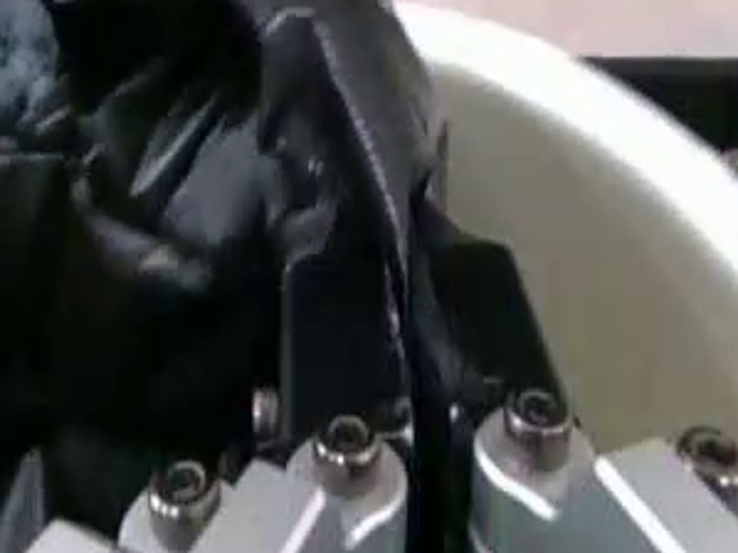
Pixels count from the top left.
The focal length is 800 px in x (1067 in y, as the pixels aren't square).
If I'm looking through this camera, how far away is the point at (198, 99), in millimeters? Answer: 150 mm.
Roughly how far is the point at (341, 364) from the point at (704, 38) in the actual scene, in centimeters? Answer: 39.1 cm.
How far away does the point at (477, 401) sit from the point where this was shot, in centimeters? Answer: 9.9 cm.
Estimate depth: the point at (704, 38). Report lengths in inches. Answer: 17.1 in.
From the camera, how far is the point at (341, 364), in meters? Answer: 0.103 m.
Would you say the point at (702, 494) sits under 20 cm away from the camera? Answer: Yes.
